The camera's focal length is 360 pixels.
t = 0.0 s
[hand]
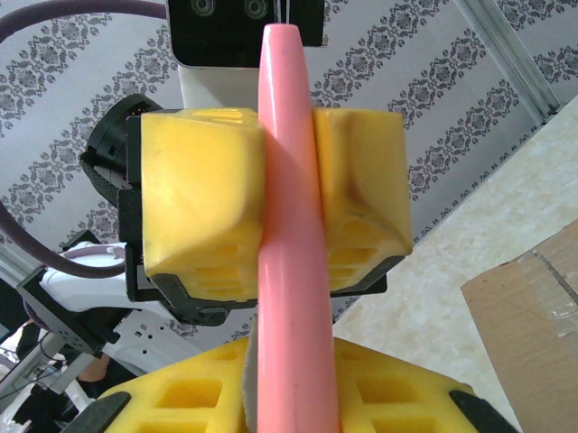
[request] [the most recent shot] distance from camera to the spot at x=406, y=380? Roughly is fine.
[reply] From the lens, the spot at x=406, y=380 is about 3 inches away.
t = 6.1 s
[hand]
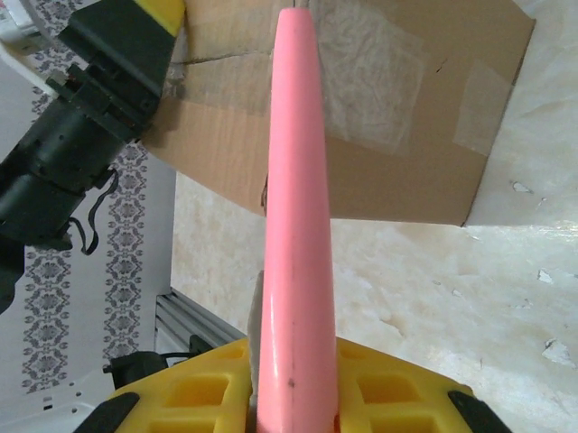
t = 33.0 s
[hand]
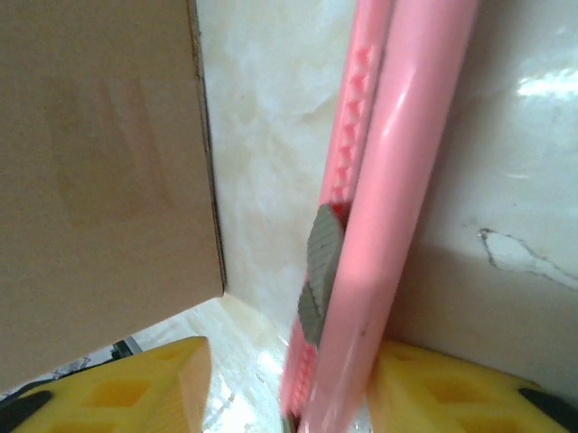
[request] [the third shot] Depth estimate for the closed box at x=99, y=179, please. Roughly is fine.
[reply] The closed box at x=99, y=179 has a depth from the camera of 4 inches.
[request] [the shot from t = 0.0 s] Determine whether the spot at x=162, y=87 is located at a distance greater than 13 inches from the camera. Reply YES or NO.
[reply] YES
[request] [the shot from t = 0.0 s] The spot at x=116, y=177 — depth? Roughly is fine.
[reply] The camera sees the spot at x=116, y=177 at a depth of 8 inches.
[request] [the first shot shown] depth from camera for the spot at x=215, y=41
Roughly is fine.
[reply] From where the picture was taken, the spot at x=215, y=41 is about 5 inches away.
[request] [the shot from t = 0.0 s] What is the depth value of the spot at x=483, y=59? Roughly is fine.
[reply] The camera depth at the spot at x=483, y=59 is 29 inches.
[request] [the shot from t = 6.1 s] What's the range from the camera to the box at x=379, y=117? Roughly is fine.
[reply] The depth of the box at x=379, y=117 is 7 inches.
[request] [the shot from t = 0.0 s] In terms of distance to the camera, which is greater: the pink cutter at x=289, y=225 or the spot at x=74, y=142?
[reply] Of the pair the pink cutter at x=289, y=225 and the spot at x=74, y=142, the one farther out is the spot at x=74, y=142.
